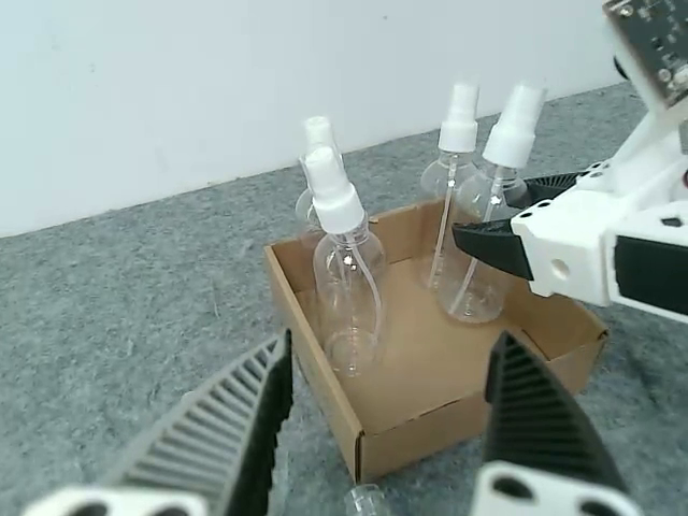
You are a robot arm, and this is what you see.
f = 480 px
The spot at pixel [627, 367] to the spot at pixel [300, 286], how far? I need it in centimeters.
20.1
what is distance of the spot at pixel [225, 252] to the camera
I need it in centimeters.
36.2
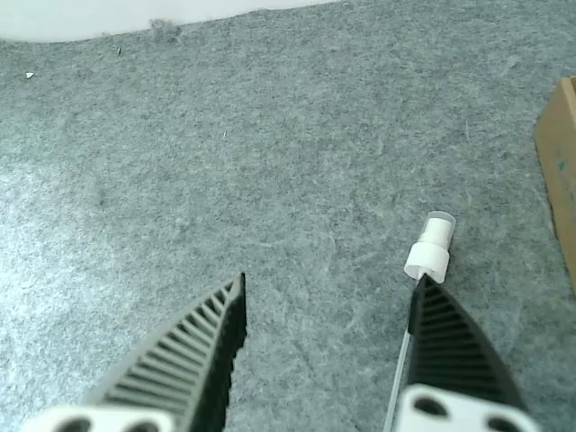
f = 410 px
The spot at pixel [202, 355] to the spot at pixel [219, 310], how far? I need it in centimeters.
1.8
what is distance of the spot at pixel [219, 310] to the camera
I need it in centimeters.
10.9
